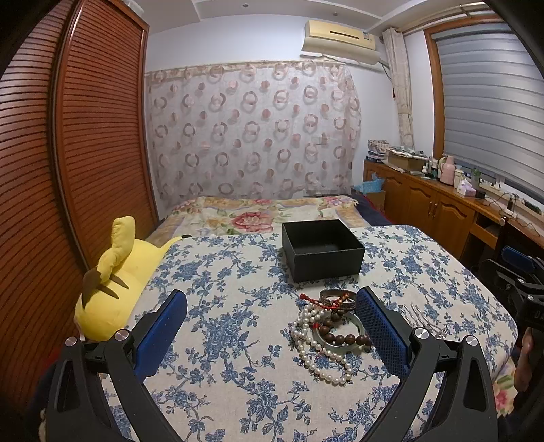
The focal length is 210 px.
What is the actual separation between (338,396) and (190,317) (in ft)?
0.752

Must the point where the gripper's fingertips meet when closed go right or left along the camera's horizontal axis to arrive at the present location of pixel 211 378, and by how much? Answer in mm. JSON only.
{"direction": "left", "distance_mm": 69}

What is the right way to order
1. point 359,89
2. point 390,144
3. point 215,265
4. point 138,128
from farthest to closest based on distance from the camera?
1. point 390,144
2. point 359,89
3. point 138,128
4. point 215,265

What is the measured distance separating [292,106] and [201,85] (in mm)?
982

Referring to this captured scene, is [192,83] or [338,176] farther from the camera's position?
[338,176]

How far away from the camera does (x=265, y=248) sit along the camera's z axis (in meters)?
0.456

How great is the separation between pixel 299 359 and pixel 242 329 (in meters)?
0.089

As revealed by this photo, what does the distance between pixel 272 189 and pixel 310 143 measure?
0.662 m

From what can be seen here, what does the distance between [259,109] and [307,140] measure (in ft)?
1.966

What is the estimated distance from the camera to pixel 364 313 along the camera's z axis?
0.316 feet

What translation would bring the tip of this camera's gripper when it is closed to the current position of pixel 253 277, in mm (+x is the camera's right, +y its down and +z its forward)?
(-32, 47, 237)

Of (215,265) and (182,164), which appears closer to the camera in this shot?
(215,265)

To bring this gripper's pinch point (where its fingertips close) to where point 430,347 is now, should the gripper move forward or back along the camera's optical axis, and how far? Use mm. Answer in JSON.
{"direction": "back", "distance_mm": 80}

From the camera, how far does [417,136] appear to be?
5.497 feet

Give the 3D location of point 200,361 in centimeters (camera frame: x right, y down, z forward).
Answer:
(-8.8, 16.1, 21.2)

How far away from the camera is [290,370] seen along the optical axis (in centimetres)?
20.4

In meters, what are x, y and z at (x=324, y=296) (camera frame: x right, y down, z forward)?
(0.083, 0.103, 0.310)

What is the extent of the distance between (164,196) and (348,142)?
2172 millimetres

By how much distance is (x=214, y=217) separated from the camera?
1.315 metres

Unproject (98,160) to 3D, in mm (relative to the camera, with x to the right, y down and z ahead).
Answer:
(-757, -311, 638)

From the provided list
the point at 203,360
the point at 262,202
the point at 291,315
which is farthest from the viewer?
the point at 262,202

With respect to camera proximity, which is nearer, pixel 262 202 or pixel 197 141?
pixel 262 202

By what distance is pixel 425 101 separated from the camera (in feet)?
4.554

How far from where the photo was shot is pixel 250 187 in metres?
2.228

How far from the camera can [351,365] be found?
0.659 ft

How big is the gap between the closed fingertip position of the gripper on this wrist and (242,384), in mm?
151

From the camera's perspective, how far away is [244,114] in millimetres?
1886
